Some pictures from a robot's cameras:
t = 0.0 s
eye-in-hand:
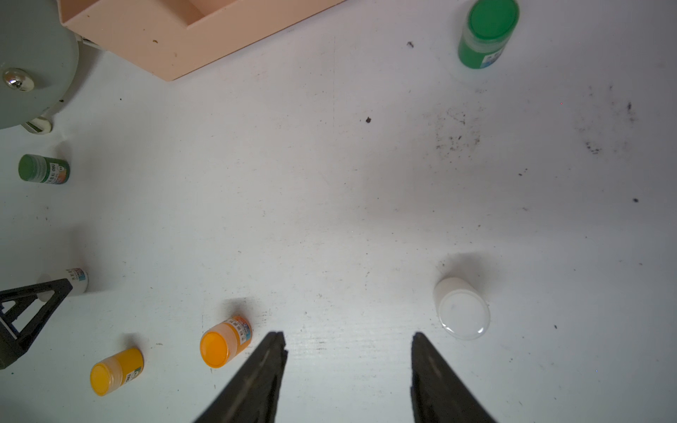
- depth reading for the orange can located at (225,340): 216 mm
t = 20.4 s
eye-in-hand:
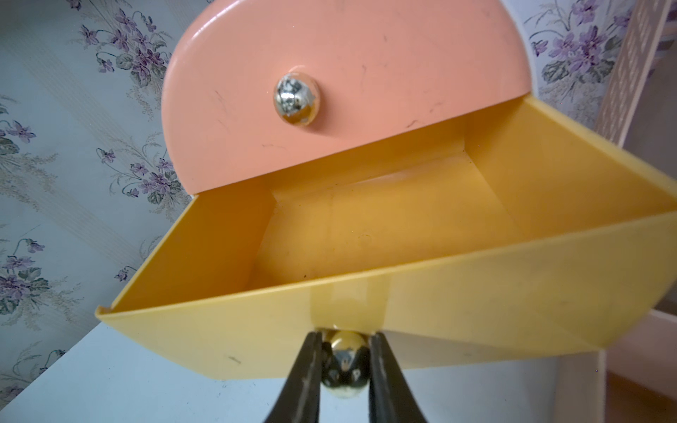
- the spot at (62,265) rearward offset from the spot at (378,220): 199 mm
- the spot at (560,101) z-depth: 314 mm
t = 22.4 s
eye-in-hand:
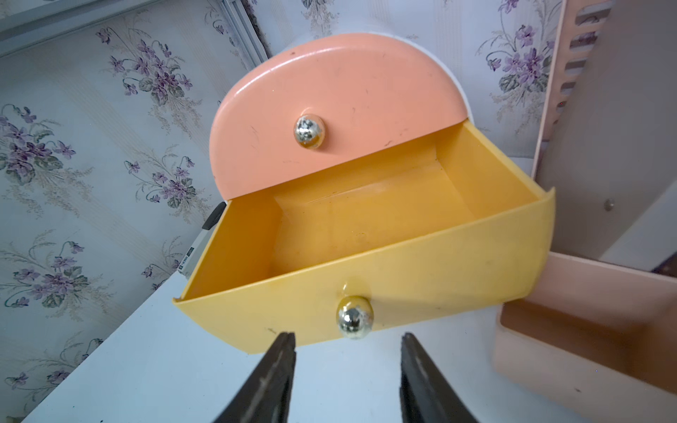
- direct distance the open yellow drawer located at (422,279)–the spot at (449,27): 405 mm
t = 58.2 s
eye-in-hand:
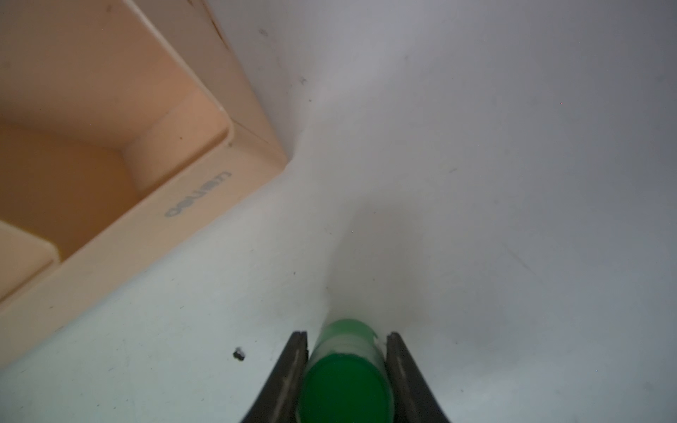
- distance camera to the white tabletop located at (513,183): 101 mm
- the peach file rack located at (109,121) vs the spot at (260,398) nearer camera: The spot at (260,398)
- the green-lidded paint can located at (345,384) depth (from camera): 72 mm
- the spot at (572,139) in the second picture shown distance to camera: 91 mm
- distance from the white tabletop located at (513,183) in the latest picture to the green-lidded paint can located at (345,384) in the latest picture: 98 mm
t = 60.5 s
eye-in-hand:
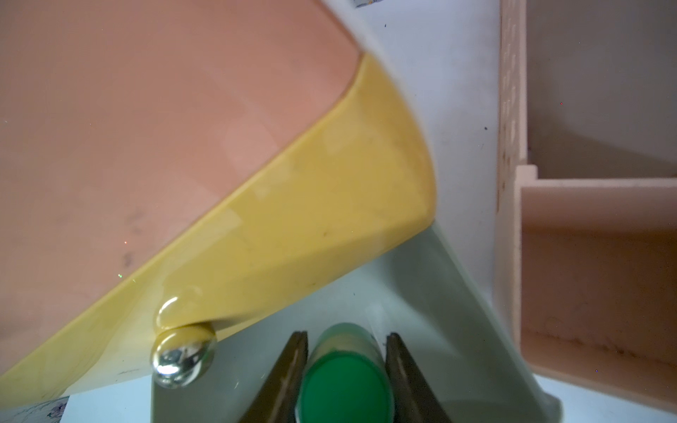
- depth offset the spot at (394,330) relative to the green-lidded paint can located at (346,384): 117 mm
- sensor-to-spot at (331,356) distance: 73 mm
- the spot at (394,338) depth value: 87 mm
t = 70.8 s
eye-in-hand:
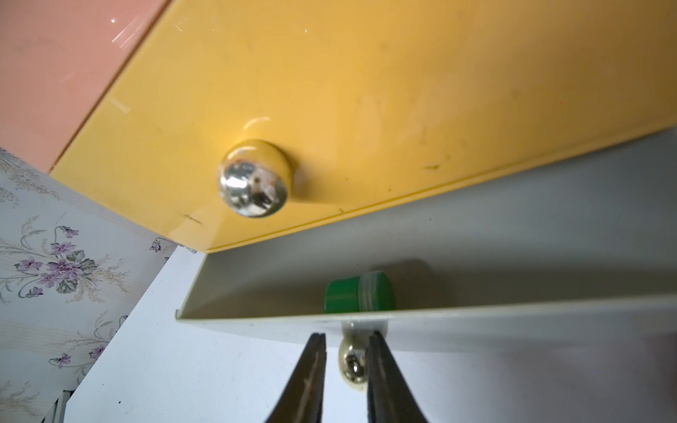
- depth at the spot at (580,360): 111 mm
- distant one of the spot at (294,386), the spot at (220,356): The spot at (220,356)
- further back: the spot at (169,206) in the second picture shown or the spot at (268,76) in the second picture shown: The spot at (169,206) in the second picture shown
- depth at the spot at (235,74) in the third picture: 570 mm
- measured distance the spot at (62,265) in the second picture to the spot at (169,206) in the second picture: 168 mm
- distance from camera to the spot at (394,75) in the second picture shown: 102 mm
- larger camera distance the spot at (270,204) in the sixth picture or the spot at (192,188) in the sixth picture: The spot at (192,188) in the sixth picture
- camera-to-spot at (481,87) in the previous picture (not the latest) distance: 207 mm
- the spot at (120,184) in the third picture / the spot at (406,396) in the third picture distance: 579 mm
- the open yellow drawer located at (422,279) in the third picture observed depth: 133 mm
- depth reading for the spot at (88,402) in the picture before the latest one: 356 mm
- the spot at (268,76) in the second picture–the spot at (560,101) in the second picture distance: 392 mm
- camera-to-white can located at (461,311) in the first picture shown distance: 163 mm
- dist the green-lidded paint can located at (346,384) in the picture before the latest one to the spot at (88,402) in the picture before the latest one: 524 mm
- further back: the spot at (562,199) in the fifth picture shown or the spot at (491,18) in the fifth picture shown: The spot at (491,18) in the fifth picture shown
